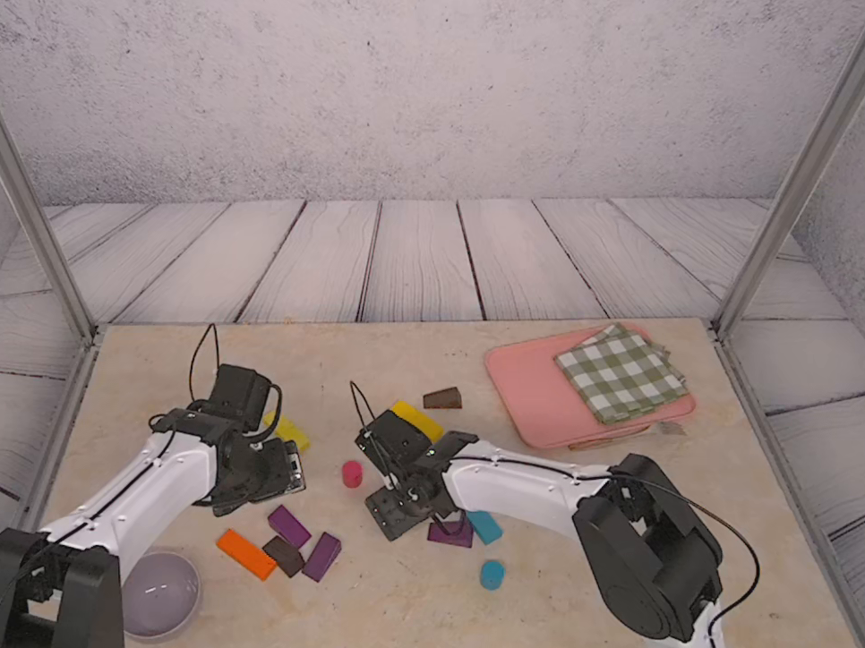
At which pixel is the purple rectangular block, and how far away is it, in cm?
(325, 554), 93.6 cm
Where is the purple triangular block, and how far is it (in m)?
(286, 524), 0.973 m
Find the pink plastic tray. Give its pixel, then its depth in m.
(580, 389), 1.125 m
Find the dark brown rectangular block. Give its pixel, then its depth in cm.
(286, 558), 93.2 cm
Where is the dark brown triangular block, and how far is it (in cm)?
(449, 399), 112.3 cm
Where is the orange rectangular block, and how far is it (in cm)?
(232, 542), 96.0 cm
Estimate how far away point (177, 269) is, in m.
1.182
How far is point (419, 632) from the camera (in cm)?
87.8
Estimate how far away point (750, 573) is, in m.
0.525
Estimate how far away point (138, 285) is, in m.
1.203
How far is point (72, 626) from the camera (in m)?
0.452
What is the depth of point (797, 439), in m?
1.082
